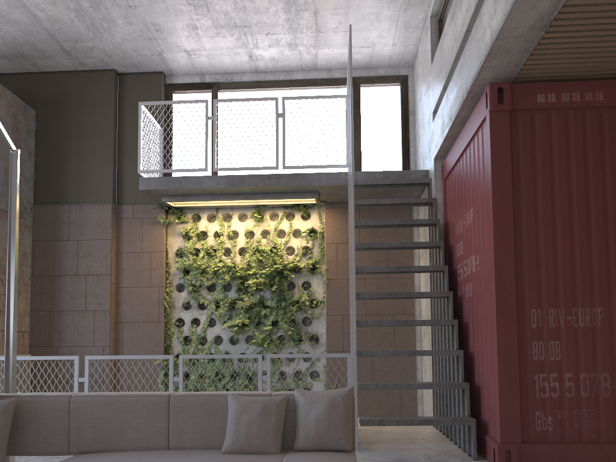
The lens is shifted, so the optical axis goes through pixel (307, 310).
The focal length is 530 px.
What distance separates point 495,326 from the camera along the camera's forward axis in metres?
4.17

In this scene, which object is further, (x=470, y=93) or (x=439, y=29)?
(x=439, y=29)

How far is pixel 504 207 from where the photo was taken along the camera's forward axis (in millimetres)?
4216

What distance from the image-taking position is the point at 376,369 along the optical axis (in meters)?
7.21

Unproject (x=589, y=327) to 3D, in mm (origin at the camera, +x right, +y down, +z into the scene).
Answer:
(2206, 134, 4138)

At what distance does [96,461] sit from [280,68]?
651cm

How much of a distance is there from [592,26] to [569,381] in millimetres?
2552

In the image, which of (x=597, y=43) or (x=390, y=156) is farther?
(x=390, y=156)

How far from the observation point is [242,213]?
7.72 meters

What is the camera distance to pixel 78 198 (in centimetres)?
754

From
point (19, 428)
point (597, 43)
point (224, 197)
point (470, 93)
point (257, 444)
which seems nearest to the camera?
point (257, 444)

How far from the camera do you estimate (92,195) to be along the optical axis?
754 centimetres

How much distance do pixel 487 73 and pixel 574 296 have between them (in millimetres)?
1915

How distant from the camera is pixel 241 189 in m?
6.73

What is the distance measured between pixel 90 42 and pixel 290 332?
15.4ft

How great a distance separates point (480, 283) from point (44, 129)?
6578 millimetres

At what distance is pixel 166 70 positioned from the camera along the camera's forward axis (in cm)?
770

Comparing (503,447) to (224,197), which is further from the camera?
(224,197)

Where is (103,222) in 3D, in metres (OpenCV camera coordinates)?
(-2.91, -1.24, 7.48)

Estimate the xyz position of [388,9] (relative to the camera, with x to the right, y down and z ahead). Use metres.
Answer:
(0.97, -3.63, 6.36)

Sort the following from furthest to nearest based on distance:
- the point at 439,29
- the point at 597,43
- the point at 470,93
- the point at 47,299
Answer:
the point at 47,299
the point at 439,29
the point at 470,93
the point at 597,43

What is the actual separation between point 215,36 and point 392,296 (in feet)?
14.1

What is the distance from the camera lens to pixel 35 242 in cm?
752
